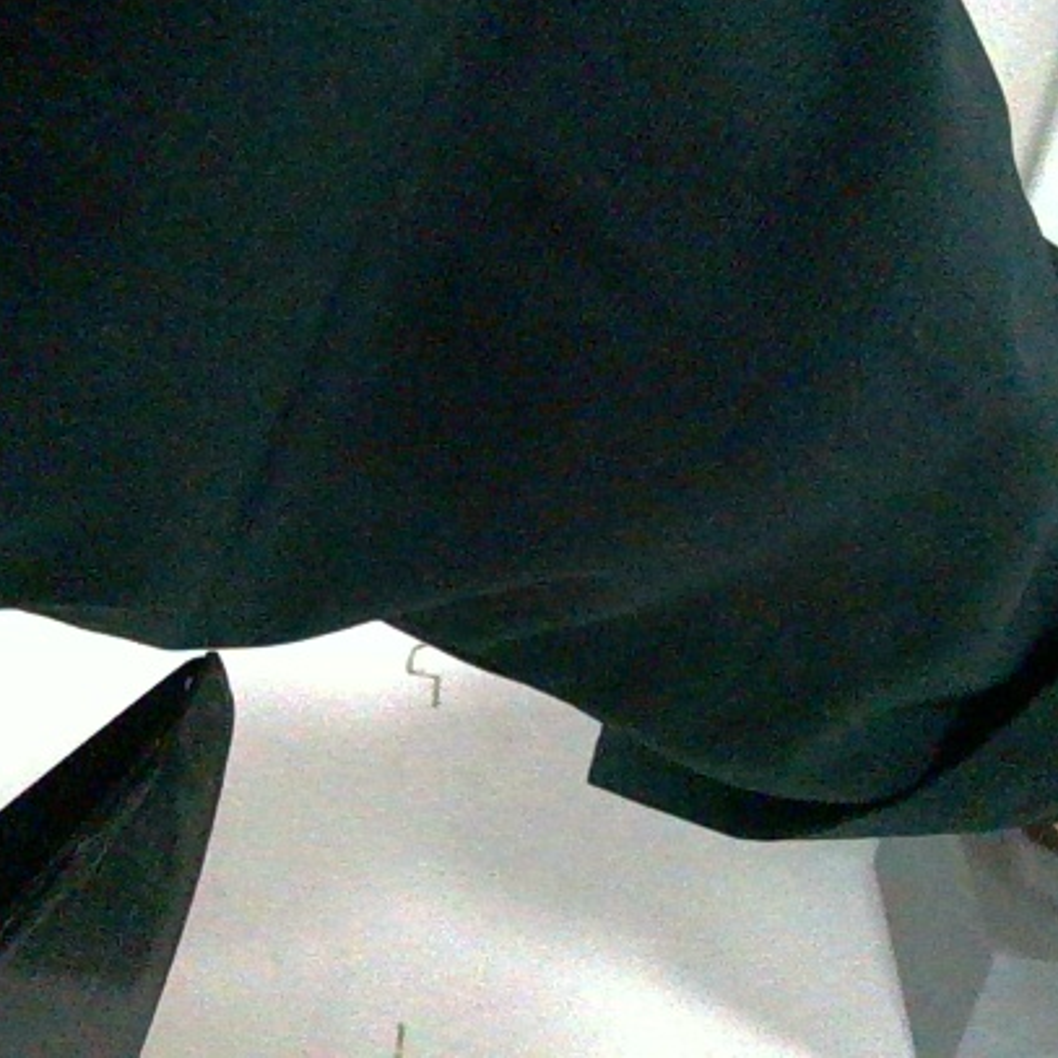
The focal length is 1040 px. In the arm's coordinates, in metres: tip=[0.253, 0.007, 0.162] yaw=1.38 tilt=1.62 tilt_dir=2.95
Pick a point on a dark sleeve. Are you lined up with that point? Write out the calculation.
Dark sleeve: pixel (435, 204)
Where the gripper would land if it went straight down: (627, 667)
Gap right in the image ≈ -0.019 m
Gap up in the image ≈ 0.002 m
Image right, in the arm's axes = (cos(yaw), sin(yaw)) = (cos(1.38), sin(1.38)) = (0.190, 0.982)
Image up, in the arm's axes = (-sin(yaw), cos(yaw)) = (-0.982, 0.190)
Move = gap right × image right + gap up × image up = -0.019 × (0.190, 0.982) + 0.002 × (-0.982, 0.190) = (-0.006, -0.018) m
New position = tip + move = (0.253, 0.007) + (-0.006, -0.018) = (0.247, -0.011) m
Length of the move = √((-0.006)² + (-0.018)²) = 0.019 m
Lined up (within 0.02 m)? 0.019 < 0.02, so yes
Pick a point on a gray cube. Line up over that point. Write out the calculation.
Gray cube: pixel (981, 955)
Where the gripper would land if it went straight down: (627, 667)
Gap right in the image ≈ 0.120 m
Gap up in the image ≈ 0.105 m (measured in the arm's xy plane; from this camera angle, the point appears below the landing spot)
Image right, in the arm's axes = (cos(yaw), sin(yaw)) = (cos(1.38), sin(1.38)) = (0.190, 0.982)
Image up, in the arm's axes = (-sin(yaw), cos(yaw)) = (-0.982, 0.190)
Move = gap right × image right + gap up × image up = 0.120 × (0.190, 0.982) + 0.105 × (-0.982, 0.190) = (-0.080, 0.138) m
New position = tip + move = (0.253, 0.007) + (-0.080, 0.138) = (0.173, 0.145) m
Length of the move = √((-0.080)² + 0.138²) = 0.160 m
Already lined up (within 0.02 m)? 0.160 ≥ 0.02, so no
